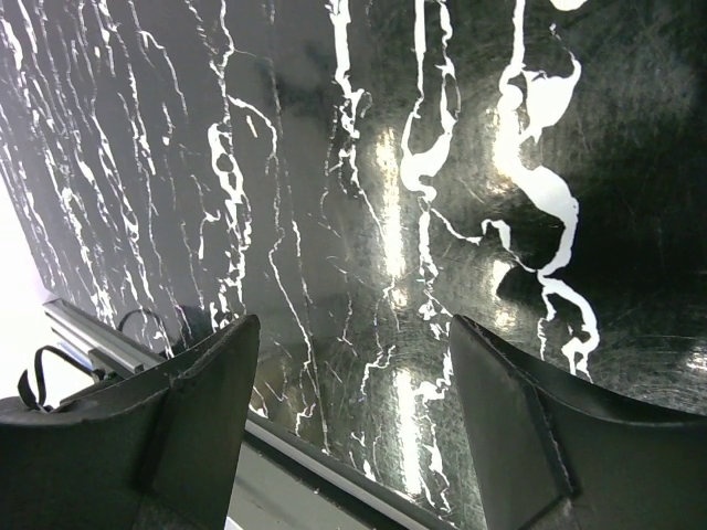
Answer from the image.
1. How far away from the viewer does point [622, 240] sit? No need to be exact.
By my estimate, point [622, 240] is 126mm from the camera.
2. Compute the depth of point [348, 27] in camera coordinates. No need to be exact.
The scene depth at point [348, 27] is 161mm.
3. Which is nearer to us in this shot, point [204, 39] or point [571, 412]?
From the camera's viewpoint, the closer of point [204, 39] and point [571, 412] is point [571, 412].
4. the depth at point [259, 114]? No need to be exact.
The distance between the camera and point [259, 114] comes out to 209mm.
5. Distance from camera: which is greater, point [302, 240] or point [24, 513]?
In terms of distance to the camera, between point [302, 240] and point [24, 513] the larger belongs to point [302, 240].
